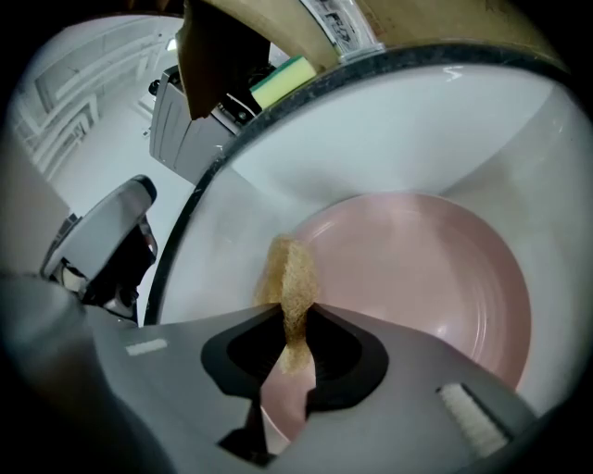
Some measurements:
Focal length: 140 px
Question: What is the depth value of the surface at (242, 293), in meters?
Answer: 0.175

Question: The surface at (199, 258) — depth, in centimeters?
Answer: 15.8

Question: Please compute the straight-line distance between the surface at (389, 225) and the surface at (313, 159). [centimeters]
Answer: 11.3

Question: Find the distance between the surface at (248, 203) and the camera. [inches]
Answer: 8.0

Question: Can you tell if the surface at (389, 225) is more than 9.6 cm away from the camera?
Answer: yep

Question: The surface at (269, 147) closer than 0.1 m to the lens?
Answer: nope

